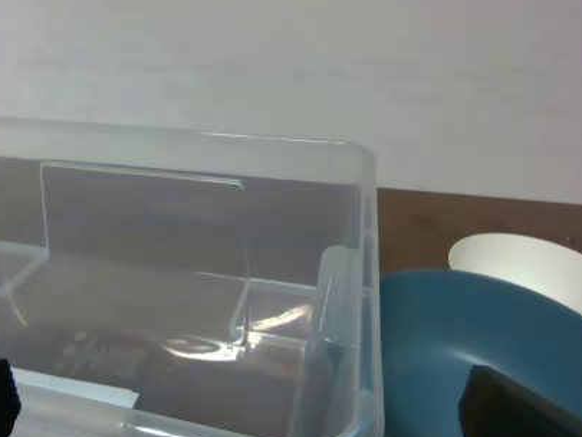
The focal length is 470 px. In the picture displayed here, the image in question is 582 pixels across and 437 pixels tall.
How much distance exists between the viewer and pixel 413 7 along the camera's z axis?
20.08 inches

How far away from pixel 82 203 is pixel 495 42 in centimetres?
44.6

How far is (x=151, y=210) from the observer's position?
395 millimetres

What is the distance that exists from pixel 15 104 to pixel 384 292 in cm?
57.7

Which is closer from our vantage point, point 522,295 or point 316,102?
point 522,295

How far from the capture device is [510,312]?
332 mm

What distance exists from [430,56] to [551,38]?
0.373 feet

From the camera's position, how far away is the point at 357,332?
18.0 cm

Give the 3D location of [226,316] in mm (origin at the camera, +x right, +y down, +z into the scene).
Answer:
(-52, 79, 367)

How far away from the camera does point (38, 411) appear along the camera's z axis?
138 mm

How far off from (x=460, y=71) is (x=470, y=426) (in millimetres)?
501

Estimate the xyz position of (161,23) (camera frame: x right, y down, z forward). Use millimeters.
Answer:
(-155, -233, 547)

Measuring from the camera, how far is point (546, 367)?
1.038 feet

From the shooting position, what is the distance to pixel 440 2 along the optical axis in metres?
0.504

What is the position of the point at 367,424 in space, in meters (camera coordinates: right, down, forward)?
(0.022, 0.061, 0.140)

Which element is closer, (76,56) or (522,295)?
(522,295)

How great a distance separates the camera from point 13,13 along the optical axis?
1.844 ft

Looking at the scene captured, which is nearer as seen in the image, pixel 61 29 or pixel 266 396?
pixel 266 396

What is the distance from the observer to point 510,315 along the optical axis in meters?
0.332

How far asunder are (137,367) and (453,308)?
22.6cm

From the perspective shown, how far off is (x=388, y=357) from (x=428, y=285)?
2.27 inches

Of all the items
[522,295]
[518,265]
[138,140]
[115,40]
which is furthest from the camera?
[115,40]

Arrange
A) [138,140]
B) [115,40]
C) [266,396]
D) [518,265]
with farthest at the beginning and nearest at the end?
[115,40], [518,265], [138,140], [266,396]
